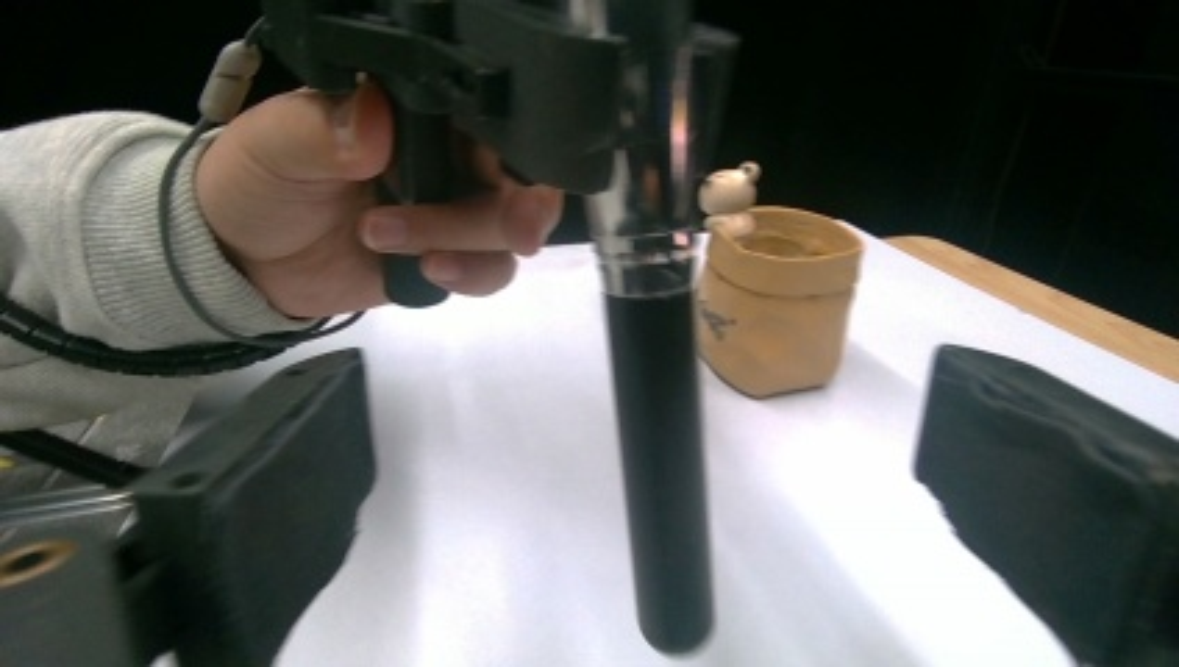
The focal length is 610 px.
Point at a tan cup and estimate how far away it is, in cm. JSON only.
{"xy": [774, 284], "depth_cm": 27.7}
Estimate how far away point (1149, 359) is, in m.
0.379
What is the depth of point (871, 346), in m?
0.354
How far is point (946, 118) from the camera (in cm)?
118.2
